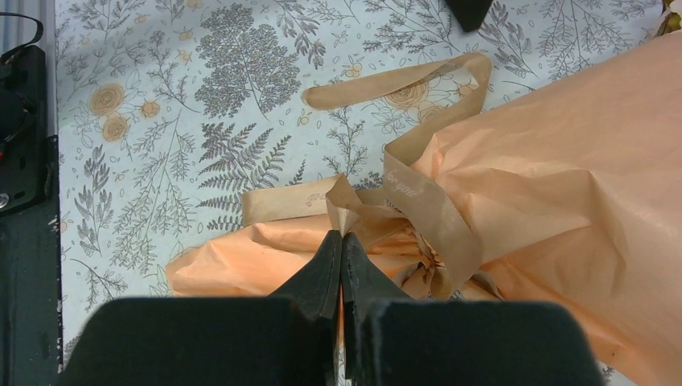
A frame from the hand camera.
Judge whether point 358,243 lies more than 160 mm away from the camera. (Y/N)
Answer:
N
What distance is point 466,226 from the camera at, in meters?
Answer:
I'd estimate 0.177 m.
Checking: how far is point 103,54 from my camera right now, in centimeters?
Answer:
Approximately 38.0 cm.
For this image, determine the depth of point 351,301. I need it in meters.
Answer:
Roughly 0.077 m from the viewpoint.
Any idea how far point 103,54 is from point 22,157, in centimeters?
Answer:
13.6 cm
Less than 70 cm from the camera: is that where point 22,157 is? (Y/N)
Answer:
Y
